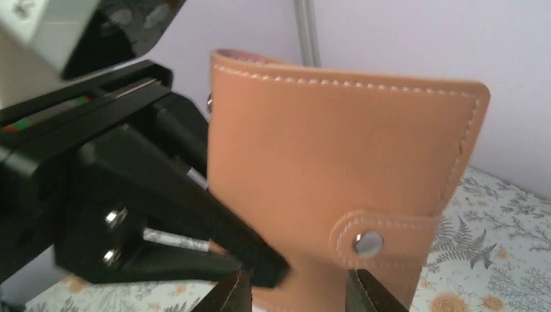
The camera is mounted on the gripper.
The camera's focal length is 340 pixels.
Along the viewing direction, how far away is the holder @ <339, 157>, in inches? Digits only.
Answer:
3.8
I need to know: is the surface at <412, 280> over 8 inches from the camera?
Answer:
no
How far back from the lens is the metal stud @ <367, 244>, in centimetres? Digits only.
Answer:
10.5
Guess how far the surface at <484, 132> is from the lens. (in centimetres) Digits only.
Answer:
54.2
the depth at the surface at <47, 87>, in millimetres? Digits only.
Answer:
120
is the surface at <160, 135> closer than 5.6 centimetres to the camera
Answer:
no
